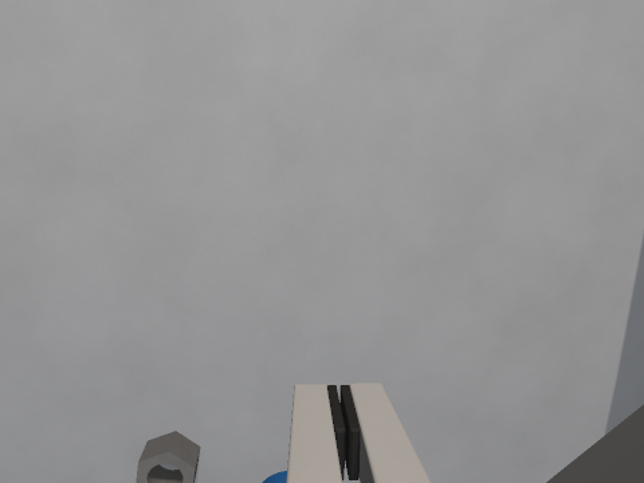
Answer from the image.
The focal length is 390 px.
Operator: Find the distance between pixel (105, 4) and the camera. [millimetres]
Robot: About 174 mm
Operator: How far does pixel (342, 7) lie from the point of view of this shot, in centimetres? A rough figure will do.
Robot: About 19 cm
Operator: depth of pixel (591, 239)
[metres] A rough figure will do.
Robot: About 0.23 m
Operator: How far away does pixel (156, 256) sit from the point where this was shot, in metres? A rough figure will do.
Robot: About 0.20 m
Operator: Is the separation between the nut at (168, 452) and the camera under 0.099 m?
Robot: No
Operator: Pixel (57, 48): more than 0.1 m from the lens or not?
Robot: Yes
